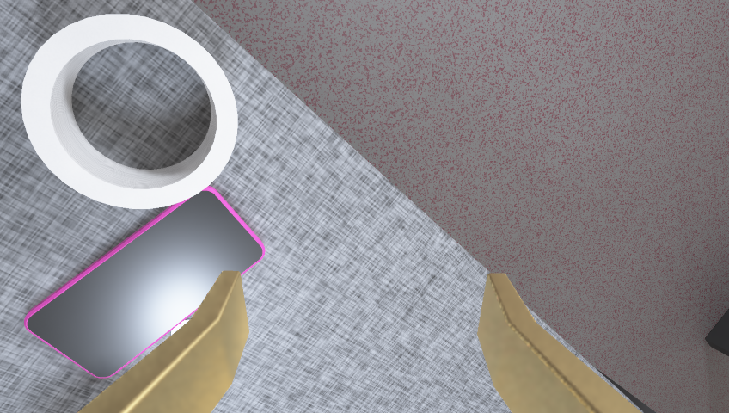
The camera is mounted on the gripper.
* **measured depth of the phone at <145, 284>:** 288mm.
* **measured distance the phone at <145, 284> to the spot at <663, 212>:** 1849mm.
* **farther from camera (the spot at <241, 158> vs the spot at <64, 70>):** The spot at <241, 158>.
